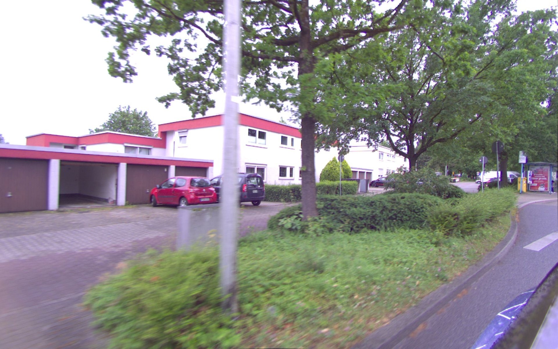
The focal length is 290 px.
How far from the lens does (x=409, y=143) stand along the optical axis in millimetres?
15883

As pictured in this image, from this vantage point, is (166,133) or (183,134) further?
(166,133)

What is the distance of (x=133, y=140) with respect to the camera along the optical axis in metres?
24.3

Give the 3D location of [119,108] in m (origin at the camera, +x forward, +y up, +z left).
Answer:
(49.39, 10.30, 26.72)

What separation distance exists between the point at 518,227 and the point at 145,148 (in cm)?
2569

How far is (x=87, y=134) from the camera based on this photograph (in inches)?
982

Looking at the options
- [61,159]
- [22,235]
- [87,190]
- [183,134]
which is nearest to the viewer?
[22,235]

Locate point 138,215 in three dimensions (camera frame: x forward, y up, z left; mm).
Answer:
(10661, -1570, 5042)

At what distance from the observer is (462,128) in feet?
47.0

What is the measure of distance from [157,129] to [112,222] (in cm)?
1882

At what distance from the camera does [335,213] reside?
6.62 metres

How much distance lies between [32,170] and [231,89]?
1279 centimetres

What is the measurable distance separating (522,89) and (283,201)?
36.7 ft

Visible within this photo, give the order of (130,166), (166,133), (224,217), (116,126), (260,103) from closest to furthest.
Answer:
(260,103) < (224,217) < (130,166) < (166,133) < (116,126)

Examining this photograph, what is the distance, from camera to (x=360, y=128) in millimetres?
17464

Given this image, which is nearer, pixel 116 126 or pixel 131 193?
pixel 131 193

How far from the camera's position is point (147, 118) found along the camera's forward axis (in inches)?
2060

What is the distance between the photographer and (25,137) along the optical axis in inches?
1097

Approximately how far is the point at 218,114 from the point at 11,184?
41.7 ft

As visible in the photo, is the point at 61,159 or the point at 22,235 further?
the point at 61,159

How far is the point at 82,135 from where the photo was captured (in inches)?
1013

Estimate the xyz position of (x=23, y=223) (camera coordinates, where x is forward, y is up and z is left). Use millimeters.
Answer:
(8530, -1481, 7452)

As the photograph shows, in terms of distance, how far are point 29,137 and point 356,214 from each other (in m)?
33.0
